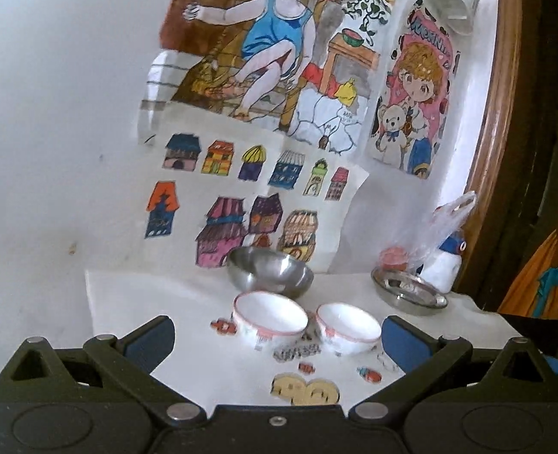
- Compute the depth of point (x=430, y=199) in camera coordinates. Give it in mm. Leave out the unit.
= 780
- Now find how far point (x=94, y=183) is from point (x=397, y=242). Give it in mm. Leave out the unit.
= 622
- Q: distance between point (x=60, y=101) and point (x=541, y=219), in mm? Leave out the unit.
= 1267
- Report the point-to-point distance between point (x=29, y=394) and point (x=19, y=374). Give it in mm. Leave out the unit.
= 17
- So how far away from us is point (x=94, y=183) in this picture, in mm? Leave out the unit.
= 360
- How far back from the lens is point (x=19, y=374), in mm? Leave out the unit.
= 59
